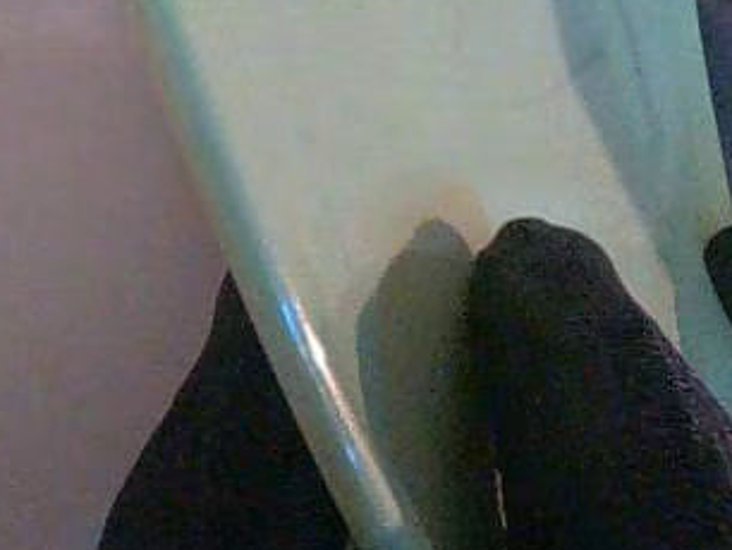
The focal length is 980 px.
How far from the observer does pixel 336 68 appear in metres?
0.094

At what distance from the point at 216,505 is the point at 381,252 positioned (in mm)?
30

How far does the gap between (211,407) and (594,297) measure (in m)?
0.032

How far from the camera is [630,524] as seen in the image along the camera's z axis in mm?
63

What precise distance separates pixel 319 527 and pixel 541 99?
9.7 centimetres

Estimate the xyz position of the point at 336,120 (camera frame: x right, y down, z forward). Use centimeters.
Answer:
(-0.3, -1.4, 9.0)

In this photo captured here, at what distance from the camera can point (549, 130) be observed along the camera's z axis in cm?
14.7

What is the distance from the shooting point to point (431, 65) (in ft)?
0.380

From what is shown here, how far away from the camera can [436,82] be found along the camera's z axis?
11.6 centimetres

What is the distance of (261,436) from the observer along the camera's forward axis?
6.7 cm

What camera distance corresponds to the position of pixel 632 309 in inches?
3.09

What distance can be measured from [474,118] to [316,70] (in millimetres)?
39

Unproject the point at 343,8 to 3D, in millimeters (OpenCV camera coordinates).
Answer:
(-3, -28, 100)

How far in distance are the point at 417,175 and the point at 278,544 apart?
0.160 feet

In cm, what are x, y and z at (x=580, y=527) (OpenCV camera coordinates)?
(1.4, 1.6, 6.5)

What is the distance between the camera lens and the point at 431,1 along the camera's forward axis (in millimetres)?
120

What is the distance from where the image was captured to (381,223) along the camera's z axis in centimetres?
8.9
